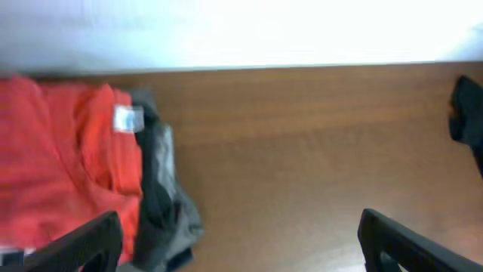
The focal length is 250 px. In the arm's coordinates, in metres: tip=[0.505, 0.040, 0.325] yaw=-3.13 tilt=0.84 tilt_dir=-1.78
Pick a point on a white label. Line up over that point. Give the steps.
White label: pixel (128, 114)
Going straight down, the gripper lands at: (194, 225)
Gap right in the picture ≈ -0.096 m
Gap up in the picture ≈ 0.130 m
Picture right, in the arm's axes = (cos(yaw), sin(yaw)) = (cos(-3.13), sin(-3.13)) = (-1.000, -0.012)
Picture up, in the arm's axes = (-sin(yaw), cos(yaw)) = (0.012, -1.000)
Move = gap right × picture right + gap up × picture up = -0.096 × (-1.000, -0.012) + 0.130 × (0.012, -1.000) = (0.098, -0.129) m
New position = tip + move = (0.505, 0.040) + (0.098, -0.129) = (0.603, -0.089) m
Distance to move = √(0.098² + (-0.129)²) = 0.162 m
Lined up before the move (within 0.02 m)? 0.162 ≥ 0.02, so no
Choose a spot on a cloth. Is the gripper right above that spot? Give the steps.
Cloth: pixel (71, 161)
Going straight down, the gripper lands at: (194, 225)
Gap right in the picture ≈ -0.151 m
Gap up in the picture ≈ 0.069 m
Picture right, in the arm's axes = (cos(yaw), sin(yaw)) = (cos(-3.13), sin(-3.13)) = (-1.000, -0.012)
Picture up, in the arm's axes = (-sin(yaw), cos(yaw)) = (0.012, -1.000)
Move = gap right × picture right + gap up × picture up = -0.151 × (-1.000, -0.012) + 0.069 × (0.012, -1.000) = (0.152, -0.067) m
New position = tip + move = (0.505, 0.040) + (0.152, -0.067) = (0.657, -0.027) m
Distance to move = √(0.152² + (-0.067)²) = 0.166 m
Lined up (within 0.02 m)? 0.166 ≥ 0.02, so no
